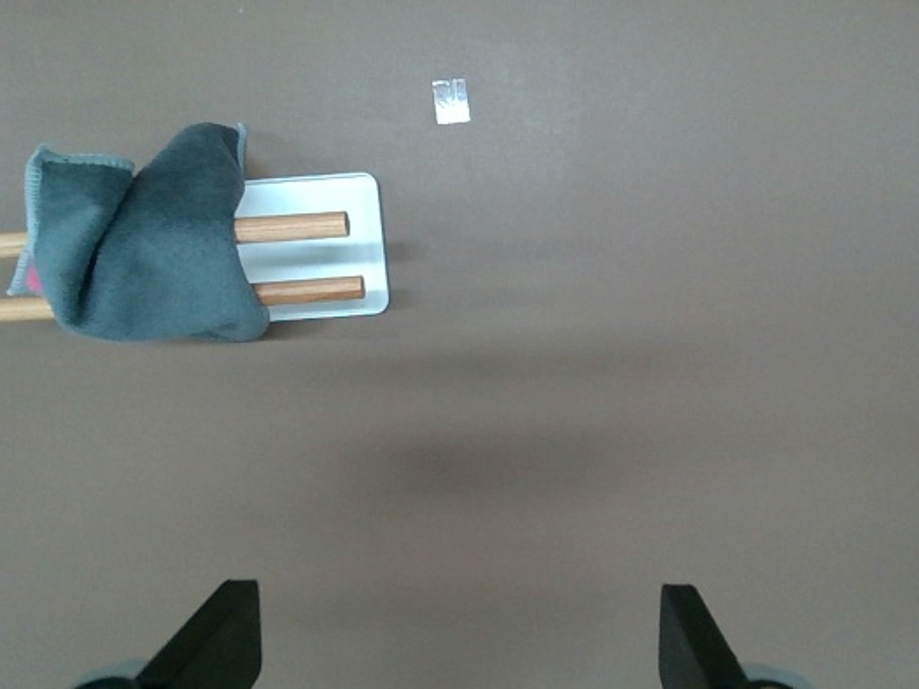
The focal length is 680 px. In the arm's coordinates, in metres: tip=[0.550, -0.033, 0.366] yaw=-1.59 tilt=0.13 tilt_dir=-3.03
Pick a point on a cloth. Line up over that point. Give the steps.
Cloth: at (133, 261)
Going straight down, the gripper lands at: (484, 319)
Error right in the picture ≈ -0.187 m
Error up in the picture ≈ 0.063 m
Picture right, in the arm's axes = (cos(yaw), sin(yaw)) = (cos(-1.59), sin(-1.59)) = (-0.019, -1.000)
Picture up, in the arm's axes = (-sin(yaw), cos(yaw)) = (1.000, -0.019)
Move = error right × picture right + error up × picture up = -0.187 × (-0.019, -1.000) + 0.063 × (1.000, -0.019) = (0.067, 0.186) m
New position = tip + move = (0.550, -0.033) + (0.067, 0.186) = (0.617, 0.153) m
Distance to move = √(0.067² + 0.186²) = 0.198 m
Lined up to begin with (within 0.02 m)? 0.198 ≥ 0.02, so no
